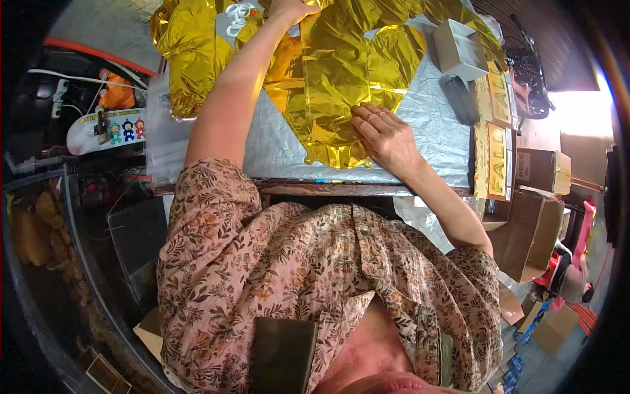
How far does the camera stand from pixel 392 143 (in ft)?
0.920

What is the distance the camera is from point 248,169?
0.369 meters

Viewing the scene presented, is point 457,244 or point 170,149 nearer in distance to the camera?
point 457,244

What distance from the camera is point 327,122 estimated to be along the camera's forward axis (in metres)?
0.350

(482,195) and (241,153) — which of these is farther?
(482,195)

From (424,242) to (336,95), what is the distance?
0.326 metres

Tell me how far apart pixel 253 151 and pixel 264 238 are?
196mm

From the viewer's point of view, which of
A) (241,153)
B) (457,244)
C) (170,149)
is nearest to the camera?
(241,153)

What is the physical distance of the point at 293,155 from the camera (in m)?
0.360

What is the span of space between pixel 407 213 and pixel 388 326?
1.012 m

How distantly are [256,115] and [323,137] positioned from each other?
13.5 centimetres

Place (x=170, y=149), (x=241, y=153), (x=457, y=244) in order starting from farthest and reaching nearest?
1. (x=170, y=149)
2. (x=457, y=244)
3. (x=241, y=153)

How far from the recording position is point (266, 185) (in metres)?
0.370

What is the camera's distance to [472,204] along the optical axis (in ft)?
2.665

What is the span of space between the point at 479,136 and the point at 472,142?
2.8 centimetres

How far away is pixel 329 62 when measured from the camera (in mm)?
325

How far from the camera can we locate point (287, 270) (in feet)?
0.632

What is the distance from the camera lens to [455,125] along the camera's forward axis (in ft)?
1.102

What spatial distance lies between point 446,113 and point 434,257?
0.959 ft

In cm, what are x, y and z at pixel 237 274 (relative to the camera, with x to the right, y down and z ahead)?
(-6.5, 7.0, 16.3)

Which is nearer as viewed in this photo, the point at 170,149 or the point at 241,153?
the point at 241,153

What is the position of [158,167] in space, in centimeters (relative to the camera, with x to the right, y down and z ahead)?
(-34.4, -6.6, 35.7)

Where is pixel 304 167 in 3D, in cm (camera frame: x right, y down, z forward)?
(-1.2, -5.1, 36.1)
